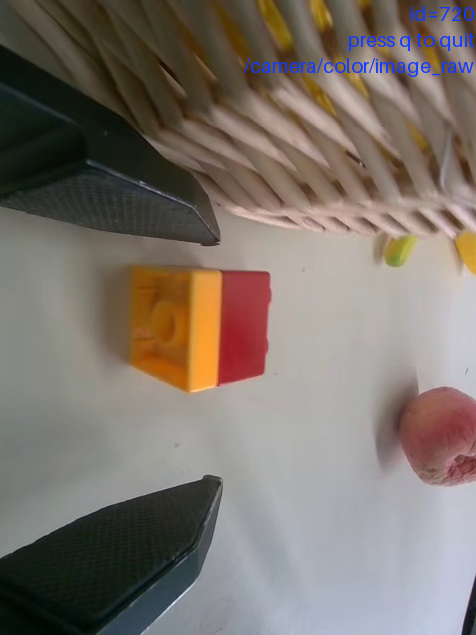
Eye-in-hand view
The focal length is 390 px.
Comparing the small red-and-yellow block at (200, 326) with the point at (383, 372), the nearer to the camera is the small red-and-yellow block at (200, 326).
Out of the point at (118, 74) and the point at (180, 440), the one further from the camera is the point at (180, 440).
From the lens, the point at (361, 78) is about 6 cm away.
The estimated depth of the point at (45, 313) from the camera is 10 cm.
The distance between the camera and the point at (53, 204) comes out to 7 cm.
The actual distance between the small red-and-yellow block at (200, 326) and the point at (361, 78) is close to 6 cm.
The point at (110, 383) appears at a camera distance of 12 cm.
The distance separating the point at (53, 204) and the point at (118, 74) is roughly 3 cm.
